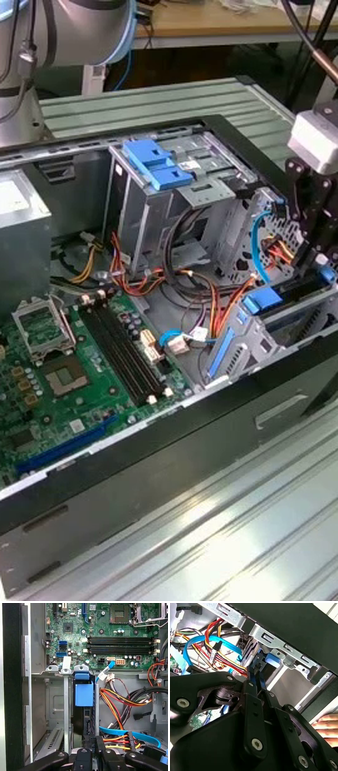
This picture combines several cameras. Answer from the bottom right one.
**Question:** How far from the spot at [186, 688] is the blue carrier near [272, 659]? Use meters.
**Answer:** 0.099 m

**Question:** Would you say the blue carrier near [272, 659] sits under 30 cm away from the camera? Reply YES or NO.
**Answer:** YES

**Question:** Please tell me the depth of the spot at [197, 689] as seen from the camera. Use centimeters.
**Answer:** 8.0 cm

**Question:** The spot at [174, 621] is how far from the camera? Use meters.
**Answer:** 0.215 m

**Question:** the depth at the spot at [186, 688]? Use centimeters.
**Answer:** 7.6 cm

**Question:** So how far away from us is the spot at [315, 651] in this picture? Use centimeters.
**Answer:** 13.9 cm

